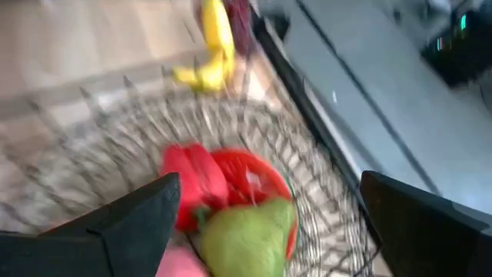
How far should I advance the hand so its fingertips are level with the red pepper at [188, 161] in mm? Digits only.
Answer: 111
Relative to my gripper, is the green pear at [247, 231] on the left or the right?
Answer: left
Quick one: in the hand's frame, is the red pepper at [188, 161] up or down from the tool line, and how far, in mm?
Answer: down 44
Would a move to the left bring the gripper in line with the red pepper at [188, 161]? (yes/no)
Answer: Yes
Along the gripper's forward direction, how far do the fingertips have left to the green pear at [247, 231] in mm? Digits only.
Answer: 65
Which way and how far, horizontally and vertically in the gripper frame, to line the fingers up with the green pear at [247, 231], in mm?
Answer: left 14; down 84
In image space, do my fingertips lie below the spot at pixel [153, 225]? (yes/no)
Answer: No
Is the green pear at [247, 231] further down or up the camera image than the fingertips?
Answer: Down
